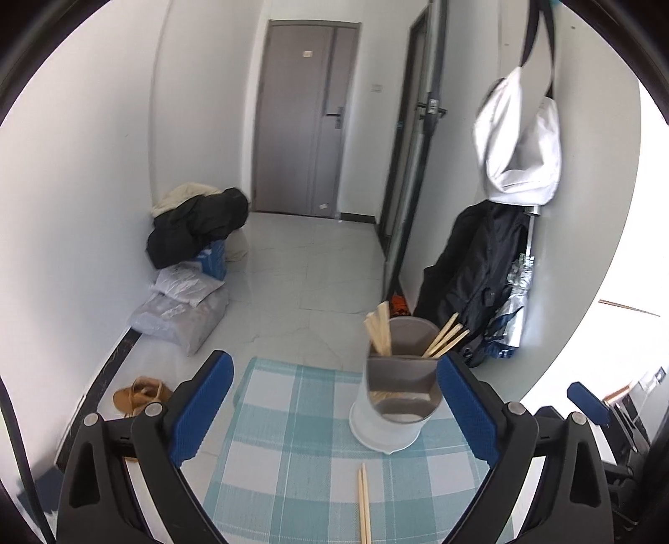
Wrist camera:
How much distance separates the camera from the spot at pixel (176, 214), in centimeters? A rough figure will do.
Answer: 90 cm
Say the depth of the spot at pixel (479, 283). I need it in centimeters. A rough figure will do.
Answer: 46 cm
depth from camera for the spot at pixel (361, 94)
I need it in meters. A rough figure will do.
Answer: 1.82 m
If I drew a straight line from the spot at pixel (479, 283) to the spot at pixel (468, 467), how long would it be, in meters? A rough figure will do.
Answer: 0.35 m
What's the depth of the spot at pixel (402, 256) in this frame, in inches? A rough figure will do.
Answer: 41 in
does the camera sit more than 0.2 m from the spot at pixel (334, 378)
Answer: yes
